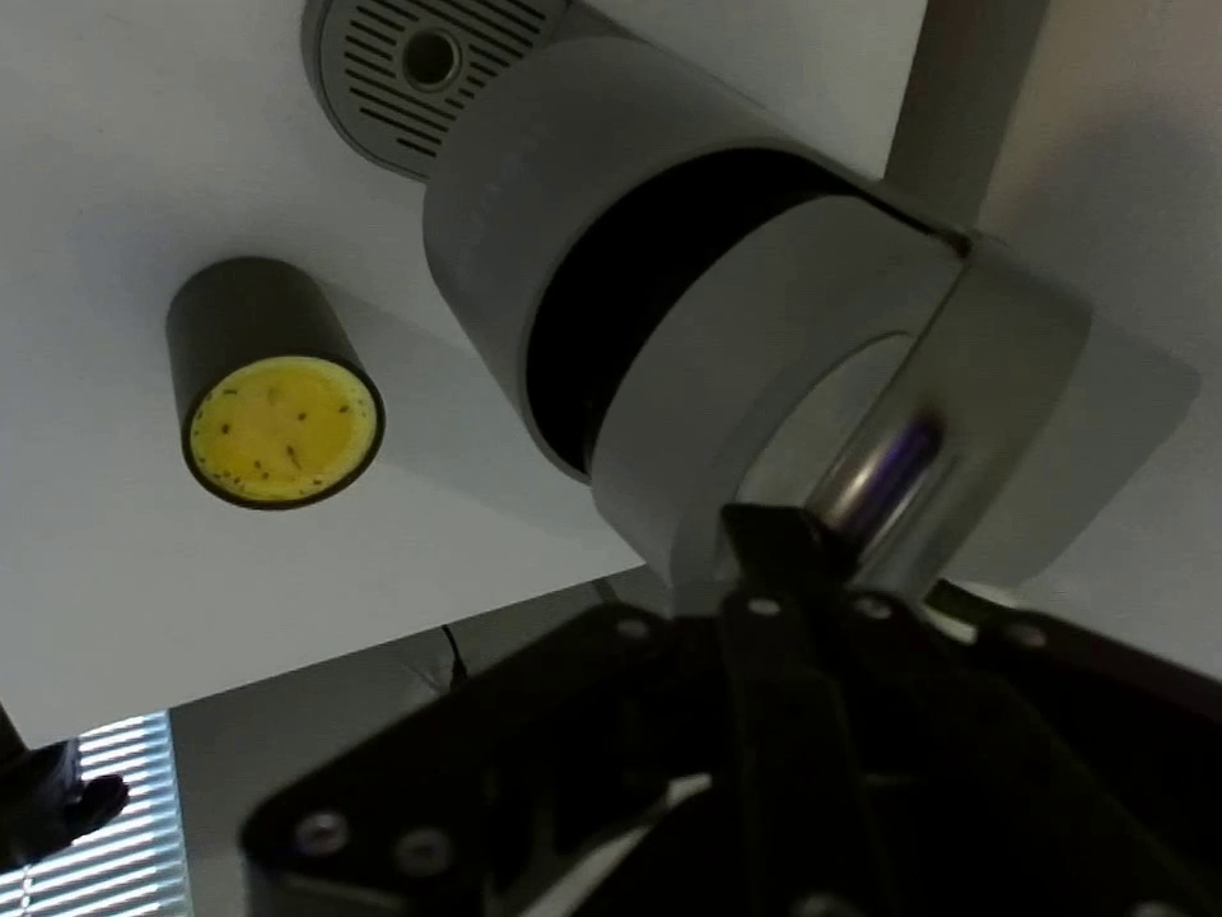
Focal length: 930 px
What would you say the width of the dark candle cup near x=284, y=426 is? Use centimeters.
8.4 cm
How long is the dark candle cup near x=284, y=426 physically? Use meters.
0.131 m
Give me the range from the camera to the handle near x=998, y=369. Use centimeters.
19.1 cm
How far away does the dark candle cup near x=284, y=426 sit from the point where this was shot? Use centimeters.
44.1 cm
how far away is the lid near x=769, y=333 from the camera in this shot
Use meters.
0.210 m
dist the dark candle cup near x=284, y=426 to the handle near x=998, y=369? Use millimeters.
340 mm
